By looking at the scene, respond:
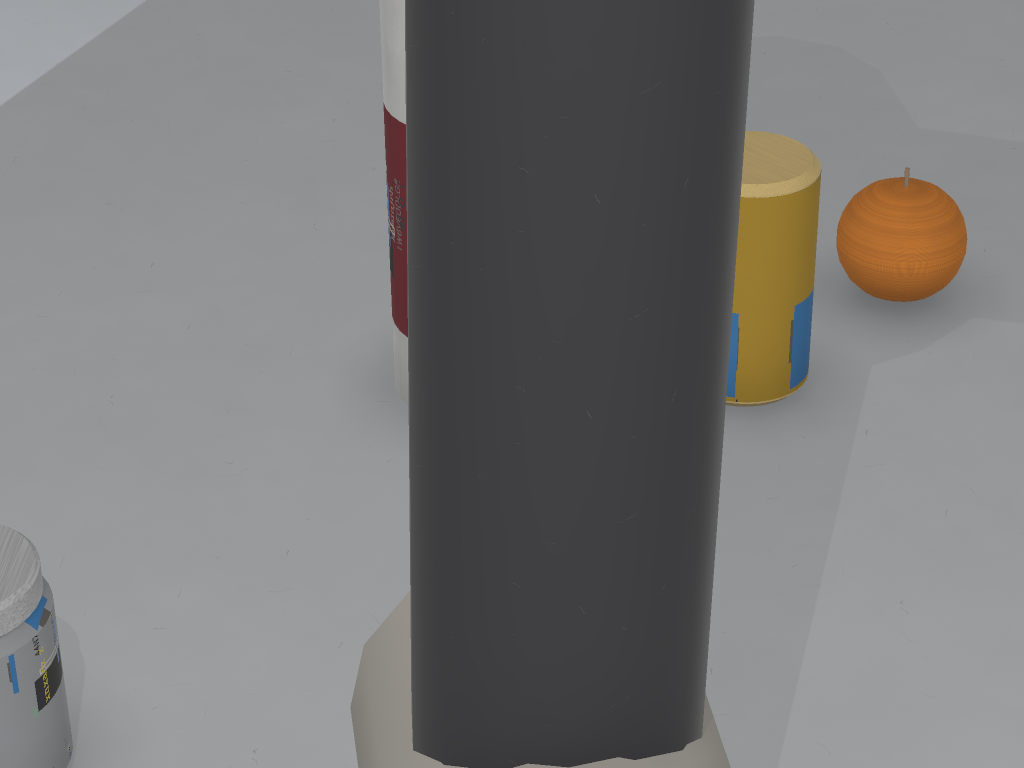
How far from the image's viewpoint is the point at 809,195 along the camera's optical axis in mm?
1128

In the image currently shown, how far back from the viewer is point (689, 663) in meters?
0.613

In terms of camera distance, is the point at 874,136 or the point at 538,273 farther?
the point at 874,136

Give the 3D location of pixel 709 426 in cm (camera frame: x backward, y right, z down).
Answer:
(-58.0, 4.8, 1.0)

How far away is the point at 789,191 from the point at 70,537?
1.207ft

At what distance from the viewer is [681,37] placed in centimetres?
51.2

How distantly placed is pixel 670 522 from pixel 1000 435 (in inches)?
23.85

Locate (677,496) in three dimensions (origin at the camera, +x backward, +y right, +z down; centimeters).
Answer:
(-57.9, 4.0, 2.7)

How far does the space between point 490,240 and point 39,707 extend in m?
0.443

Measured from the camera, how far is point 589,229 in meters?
0.529

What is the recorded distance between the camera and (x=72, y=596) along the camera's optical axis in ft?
3.445

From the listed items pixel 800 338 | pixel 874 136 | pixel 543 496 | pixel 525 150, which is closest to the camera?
pixel 525 150

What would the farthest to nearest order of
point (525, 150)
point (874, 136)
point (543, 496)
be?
1. point (874, 136)
2. point (543, 496)
3. point (525, 150)

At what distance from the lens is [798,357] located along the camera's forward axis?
3.849 ft

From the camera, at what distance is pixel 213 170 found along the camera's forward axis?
1409 mm

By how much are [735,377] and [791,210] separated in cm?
9.2

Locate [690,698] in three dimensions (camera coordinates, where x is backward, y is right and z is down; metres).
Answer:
(-0.623, 0.046, 0.082)

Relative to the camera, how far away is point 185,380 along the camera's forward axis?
1.206 metres

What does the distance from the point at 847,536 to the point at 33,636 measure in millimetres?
381

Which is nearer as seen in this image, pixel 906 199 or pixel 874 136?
pixel 906 199

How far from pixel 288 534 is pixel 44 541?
0.110 meters

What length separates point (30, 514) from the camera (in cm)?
110.5
